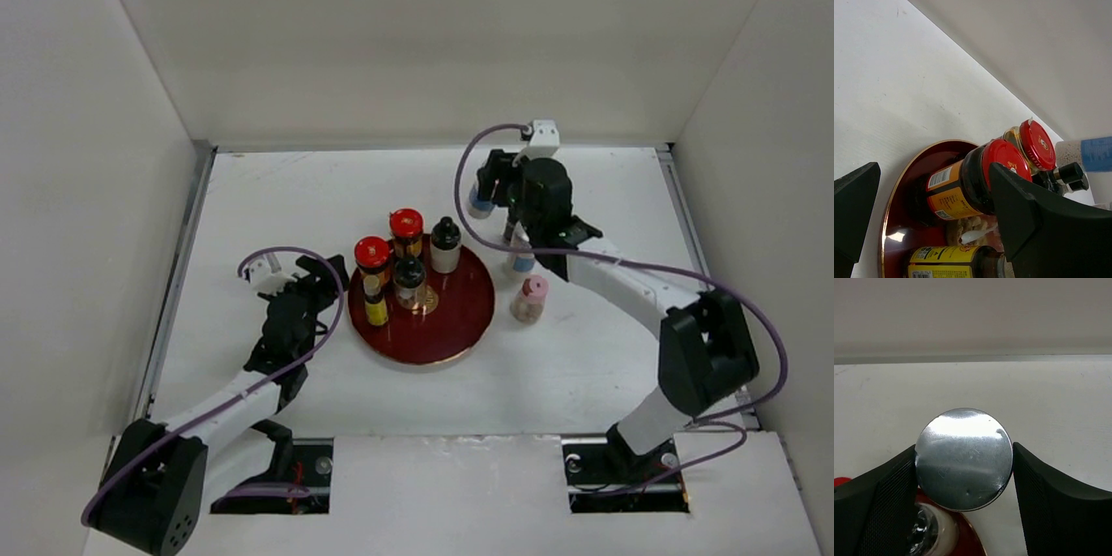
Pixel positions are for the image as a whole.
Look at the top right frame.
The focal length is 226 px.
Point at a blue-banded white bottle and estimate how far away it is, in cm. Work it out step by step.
Location: (1098, 153)
Endpoints: (1092, 138), (1095, 172)
Size in pixels = sqrt((1095 - 1092)**2 + (172 - 138)**2) = 34 px
Real size ~ 5.3 cm
Depth = focal length * real size / size in pixels = 226 * 5.3 / 34 = 35.2 cm
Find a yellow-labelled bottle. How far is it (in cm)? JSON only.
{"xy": [944, 260], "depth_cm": 20.2}
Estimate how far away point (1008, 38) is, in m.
0.534
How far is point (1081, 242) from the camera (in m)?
0.054
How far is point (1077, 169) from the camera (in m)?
0.299
